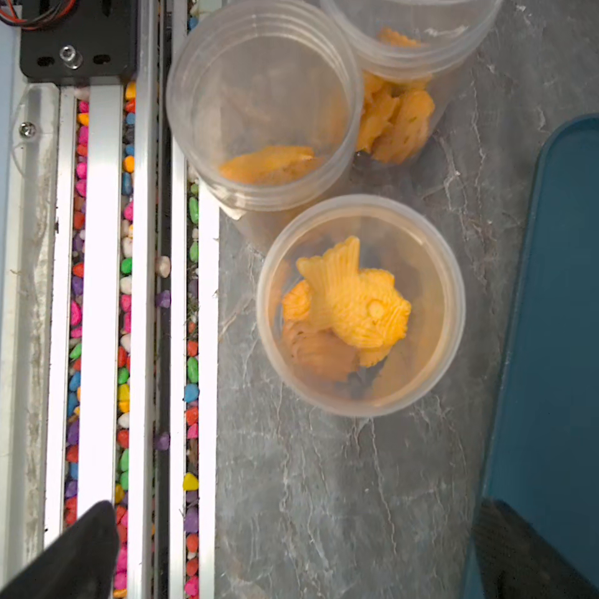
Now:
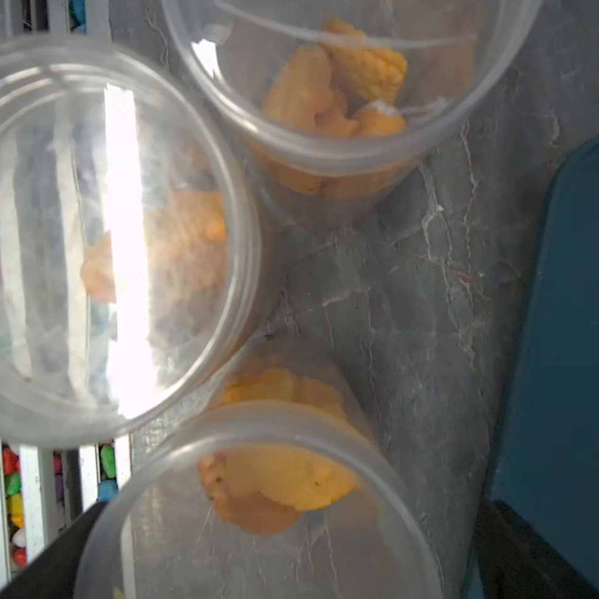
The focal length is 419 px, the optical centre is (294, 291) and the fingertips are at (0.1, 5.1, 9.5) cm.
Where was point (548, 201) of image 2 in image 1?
[537, 166]
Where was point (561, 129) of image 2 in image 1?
[546, 119]
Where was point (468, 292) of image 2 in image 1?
[480, 235]
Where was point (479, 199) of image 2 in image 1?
[486, 167]
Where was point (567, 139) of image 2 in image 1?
[551, 125]
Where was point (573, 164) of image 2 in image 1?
[556, 138]
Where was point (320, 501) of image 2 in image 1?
[375, 345]
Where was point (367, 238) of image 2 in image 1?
[403, 193]
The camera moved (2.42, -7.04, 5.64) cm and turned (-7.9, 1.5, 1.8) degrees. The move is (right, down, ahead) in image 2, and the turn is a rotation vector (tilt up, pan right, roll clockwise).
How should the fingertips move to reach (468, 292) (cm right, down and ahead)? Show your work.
In image 1: (480, 235)
Lens distortion: small
Corrected for the turn = (480, 235) rotated by (7.9, -1.5, -1.8) degrees = (469, 170)
Shift in y = 170 - 292 = -122 px
Pixels from centre = 170 - 291 = -121 px
Depth = (focal length · move down - pixels from centre · move ahead) / shift = (419 · (-7.04) - (-121) · 5.64) / (-122) = (-2949.76 - (-682.44)) / (-122) = -2267.32 / (-122) = 18.6 cm
Right of the camera = (x - centre x) · depth / focal length = (468 - 294) · 18.6 / 419 = 7.7 cm
Down from the camera = (y - centre y) · depth / focal length = (292 - 291) · 18.6 / 419 = 0.0 cm
Offset = (right, down, depth) - fingertips = (7.7, 0.0, 18.6) - (0.1, 5.1, 9.5) = (7.6, -5.1, 9.1) cm
Between the fingers? no
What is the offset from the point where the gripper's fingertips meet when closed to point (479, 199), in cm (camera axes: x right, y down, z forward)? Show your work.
In image 1: (486, 167)
Lens distortion: small
Corrected for the turn = (486, 167) rotated by (7.9, -1.5, -1.8) degrees = (478, 97)
Shift in y = 97 - 199 = -102 px
Pixels from centre = 97 - 291 = -194 px
Depth = (focal length · move down - pixels from centre · move ahead) / shift = (419 · (-7.04) - (-194) · 5.64) / (-102) = (-2949.76 - (-1094.16)) / (-102) = -1855.6 / (-102) = 18.2 cm
Right of the camera ≈ 8.0 cm
Down from the camera ≈ -3.7 cm
Offset = (right, down, depth) - fingertips = (8.0, -3.7, 18.2) - (0.1, 5.1, 9.5) = (7.9, -8.8, 8.7) cm
Between the fingers? no
